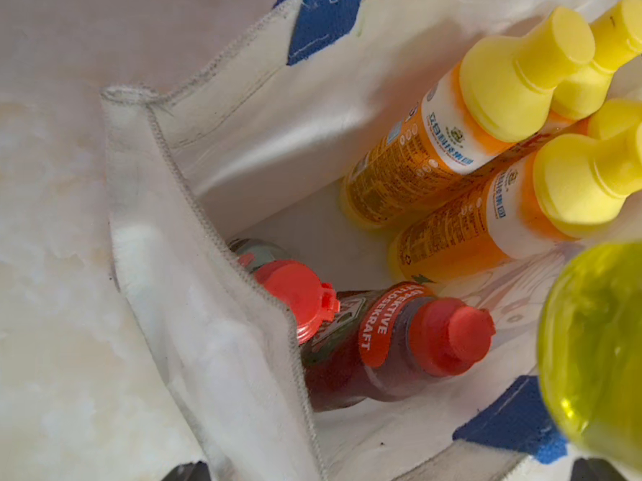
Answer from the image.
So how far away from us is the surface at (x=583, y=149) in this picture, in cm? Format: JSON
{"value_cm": 23.2}

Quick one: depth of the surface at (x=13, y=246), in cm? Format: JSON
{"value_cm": 33.3}

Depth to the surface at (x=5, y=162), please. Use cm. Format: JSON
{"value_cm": 34.3}

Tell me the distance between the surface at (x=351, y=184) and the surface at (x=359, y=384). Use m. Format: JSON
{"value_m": 0.187}

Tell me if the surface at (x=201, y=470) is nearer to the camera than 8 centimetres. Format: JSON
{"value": false}

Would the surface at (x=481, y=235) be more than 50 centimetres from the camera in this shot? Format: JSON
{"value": false}

